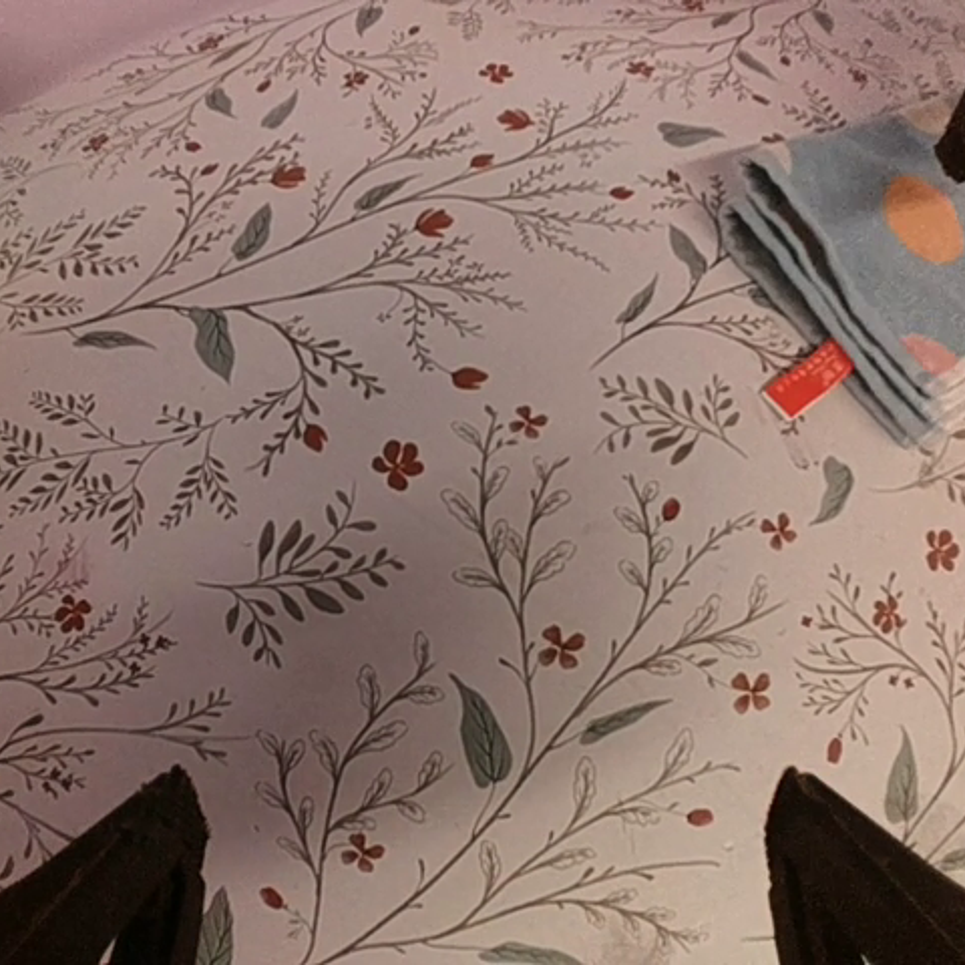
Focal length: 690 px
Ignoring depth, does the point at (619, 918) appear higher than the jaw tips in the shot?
no
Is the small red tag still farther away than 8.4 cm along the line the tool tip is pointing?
yes
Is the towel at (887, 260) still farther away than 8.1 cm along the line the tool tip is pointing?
yes
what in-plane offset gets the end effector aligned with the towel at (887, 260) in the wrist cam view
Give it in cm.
right 16.5 cm, up 6.3 cm
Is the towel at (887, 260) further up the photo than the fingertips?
yes
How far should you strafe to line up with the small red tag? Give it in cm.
right 12.7 cm
